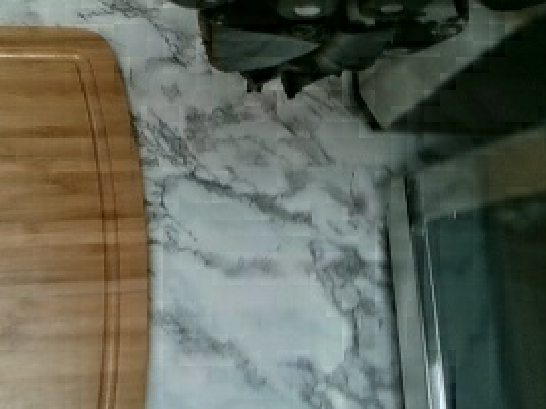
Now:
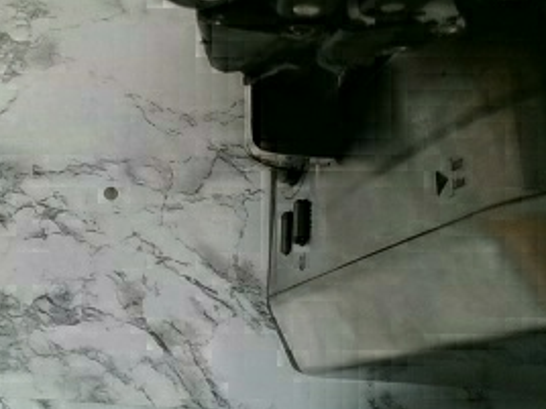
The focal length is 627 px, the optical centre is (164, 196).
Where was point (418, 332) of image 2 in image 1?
[458, 63]
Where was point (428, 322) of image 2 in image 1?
[464, 55]
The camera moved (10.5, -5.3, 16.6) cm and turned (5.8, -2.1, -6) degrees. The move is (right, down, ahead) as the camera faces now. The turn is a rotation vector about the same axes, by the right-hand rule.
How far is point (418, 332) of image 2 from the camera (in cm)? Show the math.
In image 1: (458, 63)
Lens distortion: small
Without the rotation = (458, 63) rotated by (-5.8, 2.1, 6) degrees = (491, 159)
Shift in y = 159 − 332 = -173 px
Pixels from centre = 159 − 196 = -37 px
Depth = (focal length × move down − pixels from centre × move ahead) / shift = (627 × (-5.3) − (-37) × 16.6) / (-173) = (-3323.1 − (-614.2)) / (-173) = -2708.9 / (-173) = 15.7 cm
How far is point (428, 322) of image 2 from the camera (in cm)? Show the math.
In image 1: (464, 55)
Lens distortion: small
Without the rotation = (464, 55) rotated by (-5.8, 2.1, 6) degrees = (498, 152)
Shift in y = 152 − 322 = -170 px
Pixels from centre = 152 − 196 = -44 px
Depth = (focal length × move down − pixels from centre × move ahead) / shift = (627 × (-5.3) − (-44) × 16.6) / (-170) = (-3323.1 − (-730.4)) / (-170) = -2592.7 / (-170) = 15.3 cm
